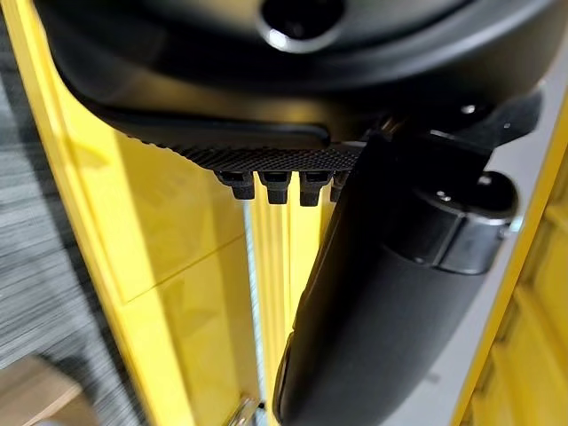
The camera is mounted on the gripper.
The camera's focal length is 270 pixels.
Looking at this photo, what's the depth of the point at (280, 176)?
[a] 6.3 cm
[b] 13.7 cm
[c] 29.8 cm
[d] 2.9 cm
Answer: b
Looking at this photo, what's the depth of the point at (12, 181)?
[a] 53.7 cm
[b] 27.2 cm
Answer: a
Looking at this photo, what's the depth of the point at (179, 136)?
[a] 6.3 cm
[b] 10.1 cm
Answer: a
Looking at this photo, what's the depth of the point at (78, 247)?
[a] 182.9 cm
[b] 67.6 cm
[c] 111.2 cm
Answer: b
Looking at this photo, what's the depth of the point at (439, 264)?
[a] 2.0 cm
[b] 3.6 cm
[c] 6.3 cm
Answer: c
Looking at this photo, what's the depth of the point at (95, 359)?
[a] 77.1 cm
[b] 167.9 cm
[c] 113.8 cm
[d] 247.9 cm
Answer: a
